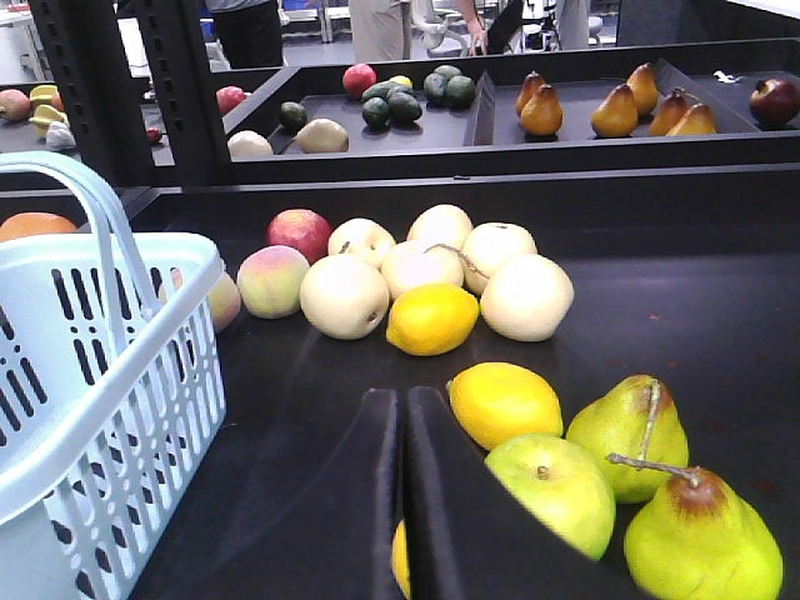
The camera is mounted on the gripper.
the basket distance (gripper tips)	250 mm
the lemon at column 434, row 315 left/right of gripper	right
the lemon at column 434, row 315 approach-axis distance ahead of gripper	398 mm
